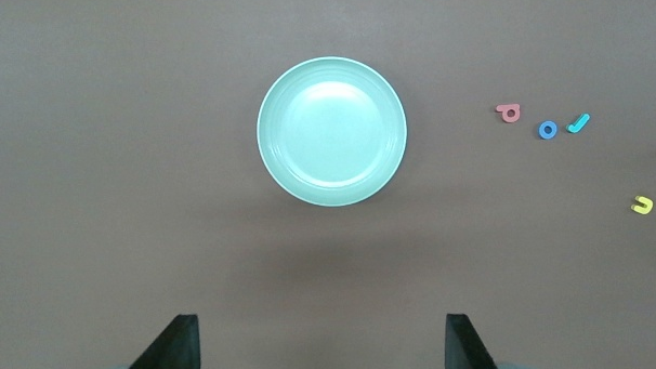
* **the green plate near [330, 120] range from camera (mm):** 572
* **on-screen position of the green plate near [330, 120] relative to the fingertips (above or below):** above
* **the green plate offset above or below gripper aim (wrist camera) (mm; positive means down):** -88
